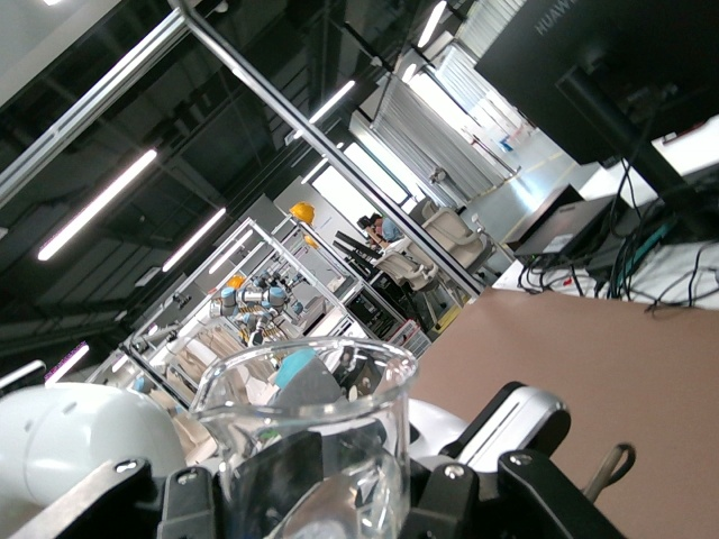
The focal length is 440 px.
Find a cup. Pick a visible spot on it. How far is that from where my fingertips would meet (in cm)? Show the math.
Where the fingertips would meet: at (333, 429), depth ~ 16.4 cm
Cup: at (306, 418), depth ~ 9.3 cm
Forward = object depth - fingertip depth = 9.3 - 16.4 = -7.1 cm
Right of the fingertips ~ -0.1 cm
Down from the fingertips ~ -2.8 cm
Total distance = sqrt(forward**2 + right**2 + down**2) = sqrt((-7.1)**2 + (-0.1)**2 + (-2.8)**2) = 7.6 cm
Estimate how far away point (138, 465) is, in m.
0.101
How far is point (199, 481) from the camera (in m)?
0.107
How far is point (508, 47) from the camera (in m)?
0.776
